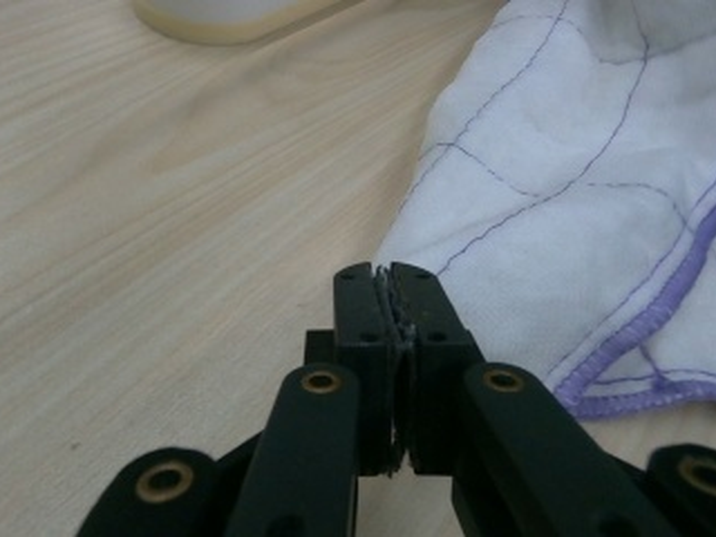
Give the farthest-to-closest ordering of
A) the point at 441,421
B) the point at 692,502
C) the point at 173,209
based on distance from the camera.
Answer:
the point at 173,209, the point at 441,421, the point at 692,502

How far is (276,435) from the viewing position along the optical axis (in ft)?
0.196

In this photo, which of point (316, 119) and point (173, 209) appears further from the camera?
point (316, 119)

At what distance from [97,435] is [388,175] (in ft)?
0.406

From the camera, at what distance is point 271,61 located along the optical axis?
8.14 inches

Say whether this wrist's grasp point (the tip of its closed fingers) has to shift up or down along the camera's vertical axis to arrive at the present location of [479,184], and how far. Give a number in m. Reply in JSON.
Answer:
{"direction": "up", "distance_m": 0.035}

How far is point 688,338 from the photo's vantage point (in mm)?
156

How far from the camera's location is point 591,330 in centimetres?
12.2

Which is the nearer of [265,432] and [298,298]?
[265,432]

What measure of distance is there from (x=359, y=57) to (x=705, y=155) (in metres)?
0.154

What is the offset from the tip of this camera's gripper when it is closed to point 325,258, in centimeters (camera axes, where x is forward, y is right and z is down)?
(3.8, -1.6, -1.1)

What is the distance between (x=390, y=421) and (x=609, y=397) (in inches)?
3.20

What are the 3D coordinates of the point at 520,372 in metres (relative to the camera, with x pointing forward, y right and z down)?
(0.072, 0.024, 0.015)

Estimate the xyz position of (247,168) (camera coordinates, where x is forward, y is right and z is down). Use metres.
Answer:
(0.167, -0.038, -0.034)

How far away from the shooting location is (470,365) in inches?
3.00

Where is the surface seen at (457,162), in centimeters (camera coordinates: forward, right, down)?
(16.4, 3.3, -3.6)

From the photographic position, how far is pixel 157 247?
0.141m

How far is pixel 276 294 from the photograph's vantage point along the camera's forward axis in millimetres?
141

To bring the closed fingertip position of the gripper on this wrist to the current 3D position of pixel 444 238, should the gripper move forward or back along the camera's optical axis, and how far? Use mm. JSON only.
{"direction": "forward", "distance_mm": 22}

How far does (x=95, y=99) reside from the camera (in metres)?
0.172

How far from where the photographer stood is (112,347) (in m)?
0.121

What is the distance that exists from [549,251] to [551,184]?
0.053 m

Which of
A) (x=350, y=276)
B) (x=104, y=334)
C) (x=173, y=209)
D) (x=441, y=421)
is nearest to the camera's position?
(x=441, y=421)

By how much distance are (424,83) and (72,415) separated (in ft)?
0.613

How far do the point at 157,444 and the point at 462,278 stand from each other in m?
0.082

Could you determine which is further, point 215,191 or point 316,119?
point 316,119

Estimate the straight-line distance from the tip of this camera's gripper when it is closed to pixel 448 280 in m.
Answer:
0.018
